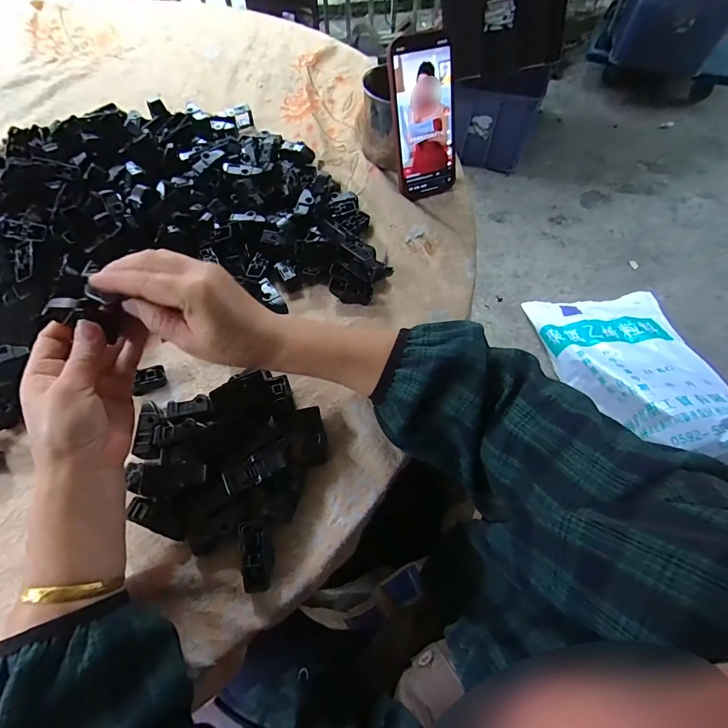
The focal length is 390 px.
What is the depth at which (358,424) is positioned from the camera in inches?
14.03

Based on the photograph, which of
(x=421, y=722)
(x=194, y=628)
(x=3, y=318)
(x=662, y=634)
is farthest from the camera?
(x=3, y=318)

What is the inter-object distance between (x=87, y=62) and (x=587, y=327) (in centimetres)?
140.7

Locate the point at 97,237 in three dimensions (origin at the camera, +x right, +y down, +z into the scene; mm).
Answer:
(-265, -126, 383)

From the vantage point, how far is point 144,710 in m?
0.223

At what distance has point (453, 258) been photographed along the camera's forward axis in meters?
0.453

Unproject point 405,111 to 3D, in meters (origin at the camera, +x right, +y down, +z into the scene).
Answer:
(0.048, -0.292, 0.446)

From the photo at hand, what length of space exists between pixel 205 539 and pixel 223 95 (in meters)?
0.665

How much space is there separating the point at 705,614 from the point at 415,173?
1.571ft

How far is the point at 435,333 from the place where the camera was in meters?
0.317

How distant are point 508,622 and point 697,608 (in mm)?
170

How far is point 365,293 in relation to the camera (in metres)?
0.409

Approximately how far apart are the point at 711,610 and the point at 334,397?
11.04 inches

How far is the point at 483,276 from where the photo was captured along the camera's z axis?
156.3cm

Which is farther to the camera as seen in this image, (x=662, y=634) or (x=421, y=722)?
(x=421, y=722)

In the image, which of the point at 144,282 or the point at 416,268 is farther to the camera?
the point at 416,268

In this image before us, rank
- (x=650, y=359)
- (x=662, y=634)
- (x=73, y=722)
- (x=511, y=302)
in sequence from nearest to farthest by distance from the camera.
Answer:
(x=662, y=634) → (x=73, y=722) → (x=650, y=359) → (x=511, y=302)

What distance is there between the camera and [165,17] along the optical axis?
750 mm

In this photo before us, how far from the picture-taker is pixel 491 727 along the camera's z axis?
236 mm

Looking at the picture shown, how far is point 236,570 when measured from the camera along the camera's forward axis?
0.296 metres

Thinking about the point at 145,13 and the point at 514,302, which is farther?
the point at 514,302

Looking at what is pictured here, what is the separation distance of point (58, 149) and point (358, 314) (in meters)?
0.398

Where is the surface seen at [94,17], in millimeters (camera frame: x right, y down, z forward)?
(-520, -669, 743)
